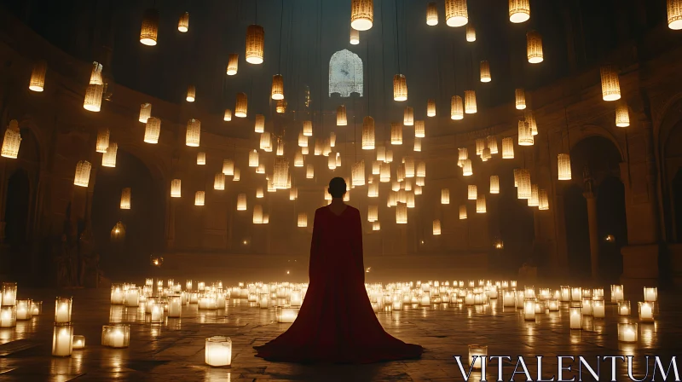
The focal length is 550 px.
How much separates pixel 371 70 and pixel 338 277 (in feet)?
68.7

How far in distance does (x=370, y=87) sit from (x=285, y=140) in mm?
4996

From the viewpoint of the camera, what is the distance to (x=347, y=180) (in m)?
23.0

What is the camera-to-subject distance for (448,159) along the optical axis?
22.9m

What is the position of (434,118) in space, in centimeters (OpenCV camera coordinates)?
(401, -313, 2347)

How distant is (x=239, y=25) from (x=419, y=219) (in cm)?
1106

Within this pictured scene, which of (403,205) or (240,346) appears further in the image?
(403,205)

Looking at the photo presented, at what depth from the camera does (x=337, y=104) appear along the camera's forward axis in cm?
2467

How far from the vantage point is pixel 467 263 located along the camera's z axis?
21.4 m

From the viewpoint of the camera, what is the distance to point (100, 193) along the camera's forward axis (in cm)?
2173

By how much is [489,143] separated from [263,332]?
10703 millimetres

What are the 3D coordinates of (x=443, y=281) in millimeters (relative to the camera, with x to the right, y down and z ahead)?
(3481, 3077, 18500)

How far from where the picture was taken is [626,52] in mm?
15609

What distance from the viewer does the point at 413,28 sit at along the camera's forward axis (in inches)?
955

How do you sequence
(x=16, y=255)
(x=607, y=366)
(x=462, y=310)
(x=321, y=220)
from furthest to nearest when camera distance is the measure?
(x=16, y=255) > (x=462, y=310) > (x=321, y=220) > (x=607, y=366)

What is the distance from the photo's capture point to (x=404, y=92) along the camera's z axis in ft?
37.1

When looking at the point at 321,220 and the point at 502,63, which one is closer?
the point at 321,220

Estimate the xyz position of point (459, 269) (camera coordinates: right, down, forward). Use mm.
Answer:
(4613, 3081, 21328)

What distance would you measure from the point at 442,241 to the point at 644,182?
869 cm

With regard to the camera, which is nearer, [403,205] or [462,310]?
[462,310]

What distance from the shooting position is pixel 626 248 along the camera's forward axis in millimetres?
15461

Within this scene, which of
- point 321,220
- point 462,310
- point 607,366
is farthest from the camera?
point 462,310

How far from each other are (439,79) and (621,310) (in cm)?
1725
